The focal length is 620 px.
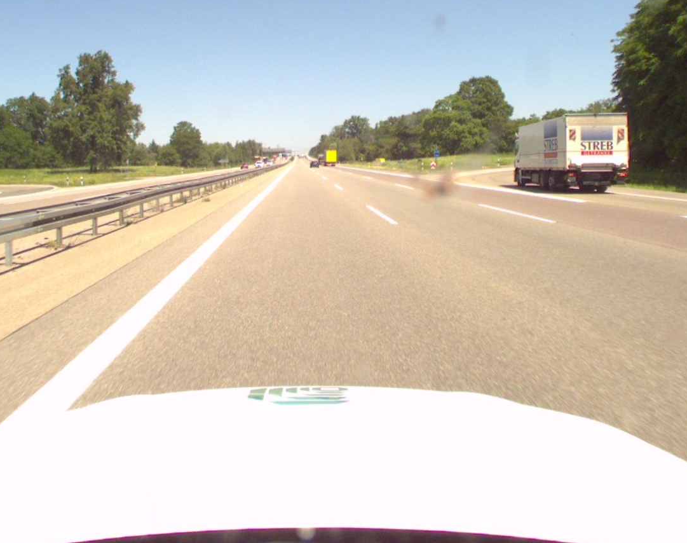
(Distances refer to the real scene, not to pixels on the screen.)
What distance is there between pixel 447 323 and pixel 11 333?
403 cm

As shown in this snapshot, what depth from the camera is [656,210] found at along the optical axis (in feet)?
61.6

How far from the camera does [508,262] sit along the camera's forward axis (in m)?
9.57

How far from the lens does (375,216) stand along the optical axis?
677 inches

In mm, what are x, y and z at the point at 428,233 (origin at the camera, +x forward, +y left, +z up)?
(13167, -1679, 850)

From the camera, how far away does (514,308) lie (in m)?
6.62

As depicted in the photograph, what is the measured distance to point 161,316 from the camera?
20.4 ft

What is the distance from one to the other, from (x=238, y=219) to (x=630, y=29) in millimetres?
38288

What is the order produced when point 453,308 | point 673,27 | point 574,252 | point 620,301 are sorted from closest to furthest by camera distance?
1. point 453,308
2. point 620,301
3. point 574,252
4. point 673,27

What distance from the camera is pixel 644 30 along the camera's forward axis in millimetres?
43136

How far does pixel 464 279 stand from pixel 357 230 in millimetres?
5692

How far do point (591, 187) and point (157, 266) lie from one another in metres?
24.3

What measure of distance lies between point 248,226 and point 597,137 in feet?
58.2

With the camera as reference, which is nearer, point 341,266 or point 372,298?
point 372,298

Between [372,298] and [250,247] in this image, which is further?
[250,247]

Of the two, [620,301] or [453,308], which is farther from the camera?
[620,301]

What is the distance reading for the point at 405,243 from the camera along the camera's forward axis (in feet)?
38.1

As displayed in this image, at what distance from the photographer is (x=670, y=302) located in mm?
6926

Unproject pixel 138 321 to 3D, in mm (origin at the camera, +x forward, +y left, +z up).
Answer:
(6218, 2084, -474)

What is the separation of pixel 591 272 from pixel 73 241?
30.5 feet

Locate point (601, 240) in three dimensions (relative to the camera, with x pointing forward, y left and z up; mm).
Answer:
(12231, -4786, 666)

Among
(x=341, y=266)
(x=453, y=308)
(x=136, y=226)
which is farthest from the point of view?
(x=136, y=226)

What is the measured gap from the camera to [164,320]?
602cm
